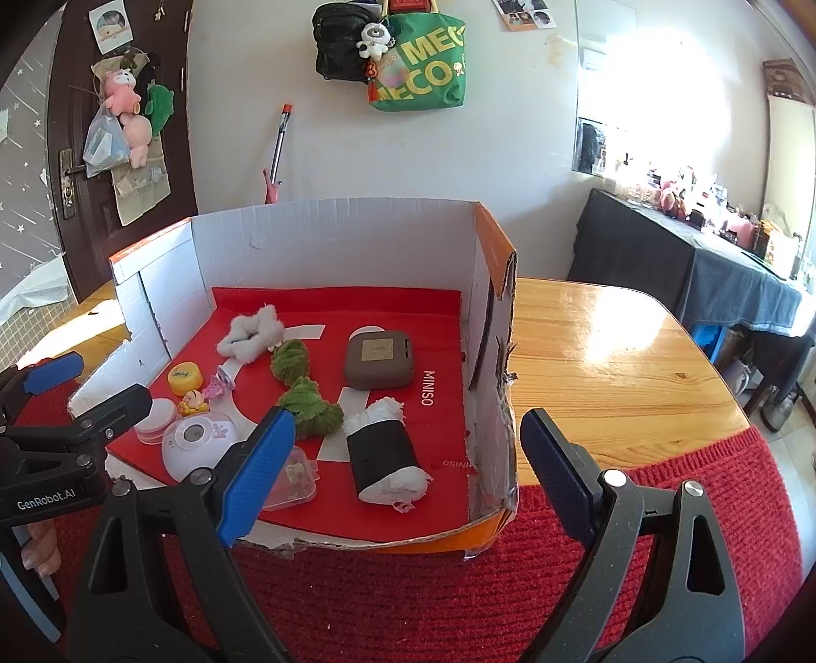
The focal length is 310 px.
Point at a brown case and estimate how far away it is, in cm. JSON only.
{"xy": [378, 357], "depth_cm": 21.4}
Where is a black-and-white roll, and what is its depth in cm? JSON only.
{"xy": [386, 470], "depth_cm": 13.3}
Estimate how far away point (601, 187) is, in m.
0.898
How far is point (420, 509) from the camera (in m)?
0.135
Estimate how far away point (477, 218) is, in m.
0.216
